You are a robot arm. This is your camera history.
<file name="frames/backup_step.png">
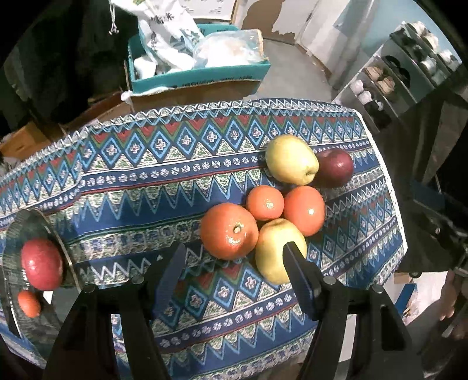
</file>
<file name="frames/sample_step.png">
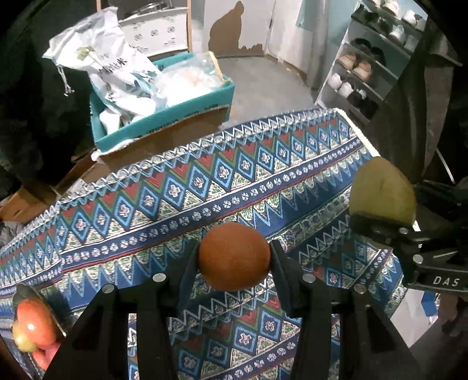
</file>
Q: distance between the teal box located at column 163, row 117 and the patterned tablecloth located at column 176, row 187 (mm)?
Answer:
202
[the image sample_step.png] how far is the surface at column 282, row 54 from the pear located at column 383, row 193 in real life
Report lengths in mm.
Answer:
1760
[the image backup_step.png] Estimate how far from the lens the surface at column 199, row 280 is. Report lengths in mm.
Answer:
196
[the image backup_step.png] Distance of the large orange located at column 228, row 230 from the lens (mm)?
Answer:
174
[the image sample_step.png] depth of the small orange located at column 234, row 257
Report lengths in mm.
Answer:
95
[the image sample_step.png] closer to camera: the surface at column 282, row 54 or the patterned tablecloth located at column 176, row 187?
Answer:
patterned tablecloth located at column 176, row 187
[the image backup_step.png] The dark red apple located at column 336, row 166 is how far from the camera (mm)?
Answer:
233
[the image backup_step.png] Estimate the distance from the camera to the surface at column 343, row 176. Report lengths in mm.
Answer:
237
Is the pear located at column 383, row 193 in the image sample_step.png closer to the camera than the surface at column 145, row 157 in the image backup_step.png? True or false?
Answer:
true
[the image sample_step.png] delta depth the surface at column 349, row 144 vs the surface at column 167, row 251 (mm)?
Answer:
108
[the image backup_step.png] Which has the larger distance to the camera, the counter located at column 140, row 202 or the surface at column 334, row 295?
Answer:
counter located at column 140, row 202
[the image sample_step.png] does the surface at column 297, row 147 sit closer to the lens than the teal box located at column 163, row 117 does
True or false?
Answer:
true
